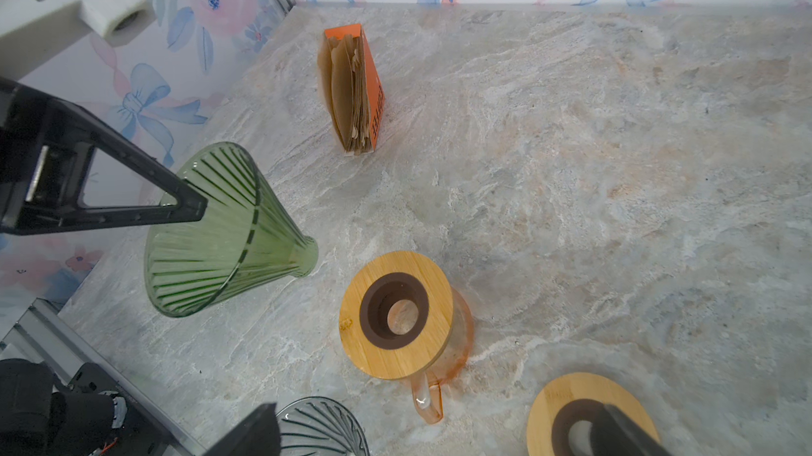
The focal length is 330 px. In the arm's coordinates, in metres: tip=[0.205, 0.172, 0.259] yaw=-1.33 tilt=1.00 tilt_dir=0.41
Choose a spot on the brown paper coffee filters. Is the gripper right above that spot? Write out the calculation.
Brown paper coffee filters: pixel (347, 92)
Going straight down, the gripper lands at: (502, 427)
Offset right in the picture ≈ -0.165 m
Offset up in the picture ≈ 0.379 m
Picture right, in the arm's axes = (cos(yaw), sin(yaw)) = (cos(-1.33), sin(-1.33)) = (0.238, -0.971)
Picture up, in the arm's axes = (-sin(yaw), cos(yaw)) = (0.971, 0.238)
Move = offset right · picture right + offset up · picture up = -0.165 · (0.238, -0.971) + 0.379 · (0.971, 0.238) = (0.329, 0.250) m
New position = tip + move = (0.205, 0.172) + (0.329, 0.250) = (0.534, 0.422) m
Length of the move = √(0.329² + 0.250²) = 0.413 m
Lined up (within 0.02 m)? 0.413 ≥ 0.02, so no
